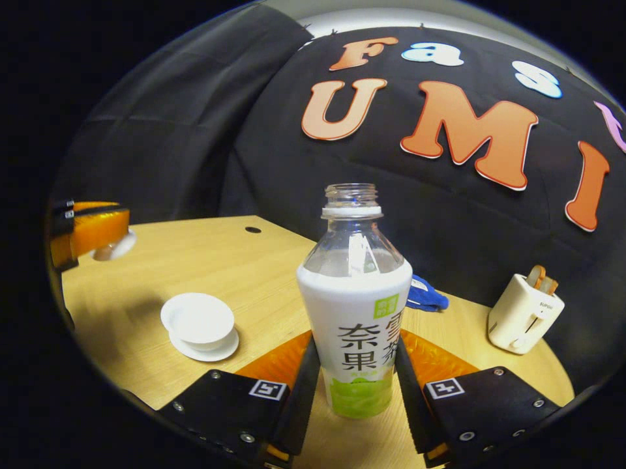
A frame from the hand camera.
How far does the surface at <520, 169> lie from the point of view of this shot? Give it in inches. 10.4
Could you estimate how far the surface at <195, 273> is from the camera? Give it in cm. 33.5
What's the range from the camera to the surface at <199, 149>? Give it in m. 0.715
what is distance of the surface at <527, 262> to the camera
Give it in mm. 286
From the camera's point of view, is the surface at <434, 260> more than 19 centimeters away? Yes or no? Yes.
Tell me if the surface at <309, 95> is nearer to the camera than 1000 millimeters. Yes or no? Yes.
